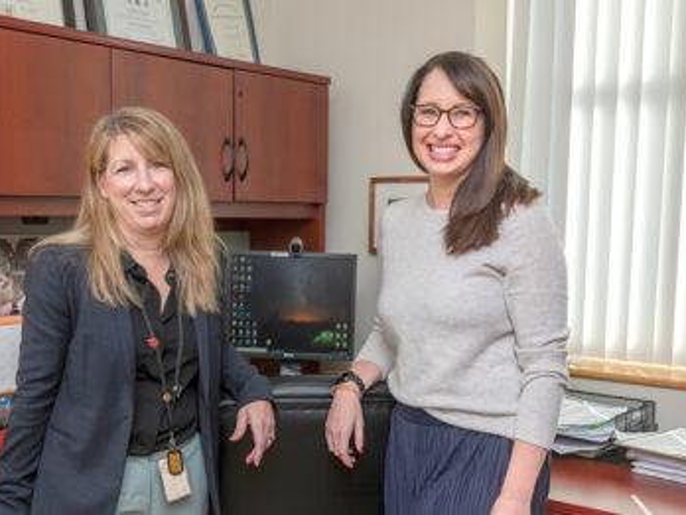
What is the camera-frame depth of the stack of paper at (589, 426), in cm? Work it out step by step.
Edge pixels: (558, 421), (619, 432)
Real span across the view: about 14.8 cm
Apparent span = sqrt((619 - 558)^2 + (432 - 421)^2) = 62 px
Focal length: about 750 px
Depth = focal length * real span / apparent span = 750 * 14.8 / 62 = 179.0 cm
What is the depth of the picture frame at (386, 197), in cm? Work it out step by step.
Edge pixels: (376, 176), (376, 255)
Real span across the view: about 27.6 cm
Apparent span = 255 - 176 = 79 px
Depth = focal length * real span / apparent span = 750 * 27.6 / 79 = 262.0 cm
